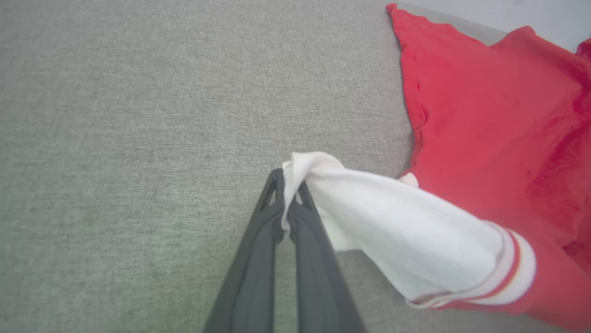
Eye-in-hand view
Q: depth from camera for the point at (x=274, y=17)
Measure in millimeters.
A: Roughly 231 mm from the viewpoint.
Q: The point at (x=70, y=289) and the point at (x=367, y=153): how much farther off is the second one, in millimeters?
A: Close to 72 mm.
Q: What's the range from the camera to the point at (x=422, y=166), in millimeters?
A: Somewhere near 173 mm.
Q: Is the point at (x=306, y=30) or is the point at (x=83, y=31) the farther one from the camera?
A: The farther one is the point at (x=306, y=30).
Q: Less than 230 mm between the lens and the point at (x=52, y=221)? (Y/N)
A: Y
Q: Estimate how far the point at (x=70, y=289) lies from the point at (x=422, y=166) in the physical scene. Measure in millimeters.
A: approx 222 mm
Q: What's the length of the vector from the point at (x=83, y=31) to the point at (x=52, y=221), in millimeters?
A: Approximately 153 mm.
